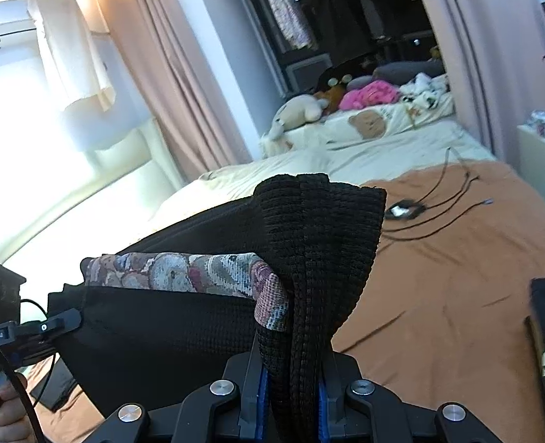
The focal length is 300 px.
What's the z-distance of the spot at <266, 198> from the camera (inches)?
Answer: 4.0in
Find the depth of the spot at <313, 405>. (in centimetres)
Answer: 8.1cm
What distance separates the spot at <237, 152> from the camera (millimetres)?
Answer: 2171mm
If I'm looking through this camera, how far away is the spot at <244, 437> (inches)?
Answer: 2.4in
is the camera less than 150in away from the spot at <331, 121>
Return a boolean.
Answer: true
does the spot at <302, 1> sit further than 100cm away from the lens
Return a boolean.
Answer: true
